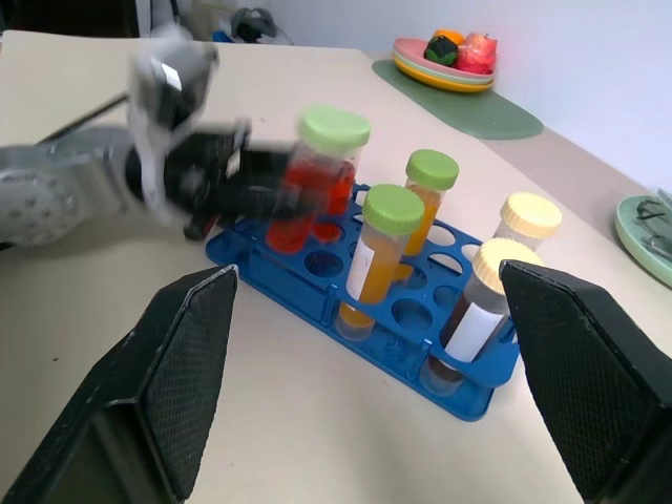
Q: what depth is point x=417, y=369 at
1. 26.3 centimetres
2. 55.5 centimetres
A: 1
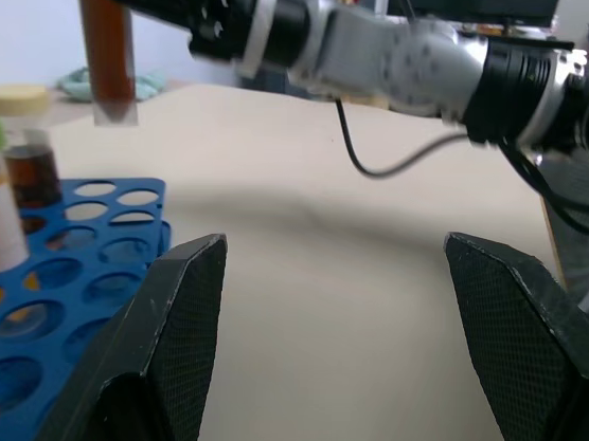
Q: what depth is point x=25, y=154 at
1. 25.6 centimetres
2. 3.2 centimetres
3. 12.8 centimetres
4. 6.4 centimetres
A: 1
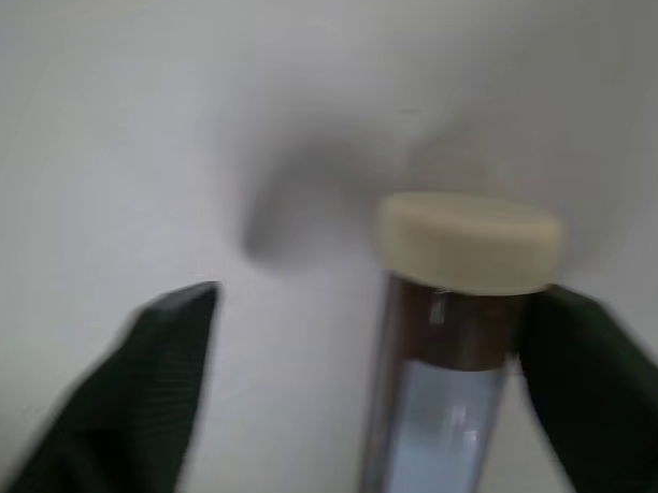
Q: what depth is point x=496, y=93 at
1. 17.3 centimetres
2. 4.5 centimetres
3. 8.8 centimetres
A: 3
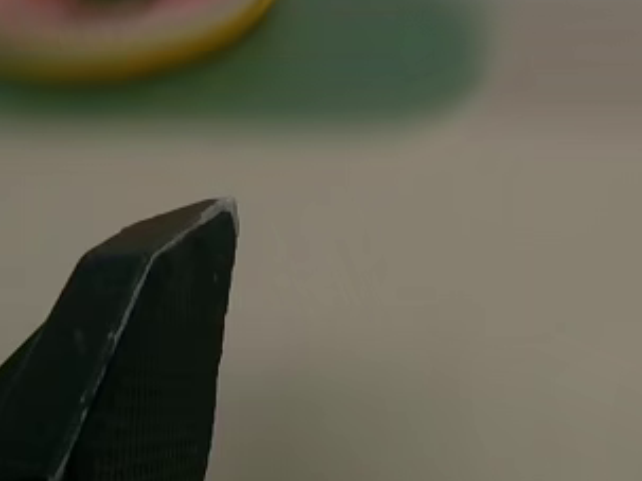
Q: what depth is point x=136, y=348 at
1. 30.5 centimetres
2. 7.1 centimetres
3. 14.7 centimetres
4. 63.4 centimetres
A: 2
